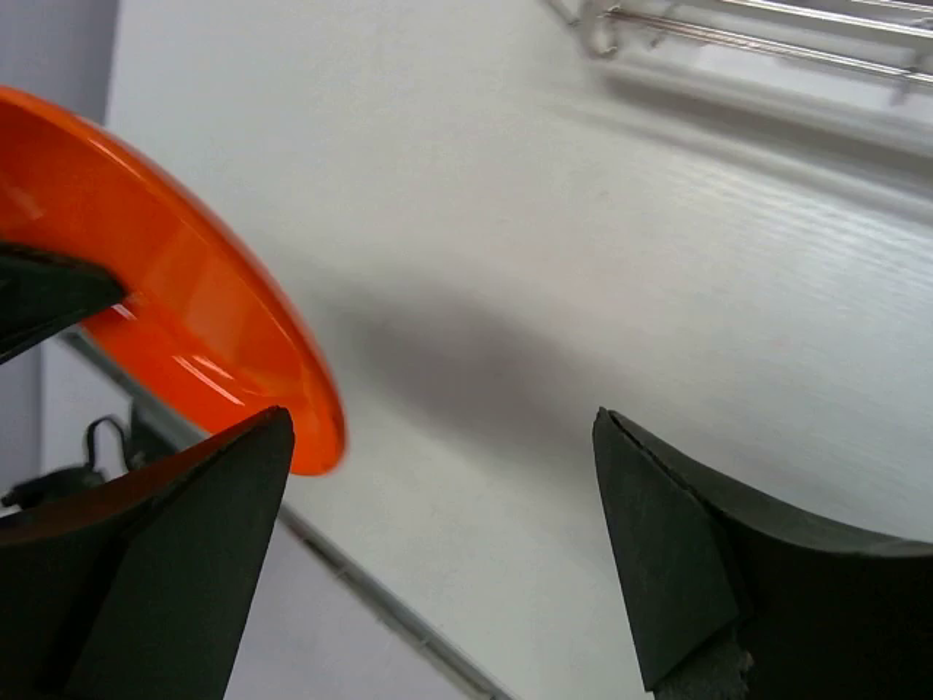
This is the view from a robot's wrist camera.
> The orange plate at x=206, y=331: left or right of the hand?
left
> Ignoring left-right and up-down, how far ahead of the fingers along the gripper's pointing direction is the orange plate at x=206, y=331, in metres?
0.069 m
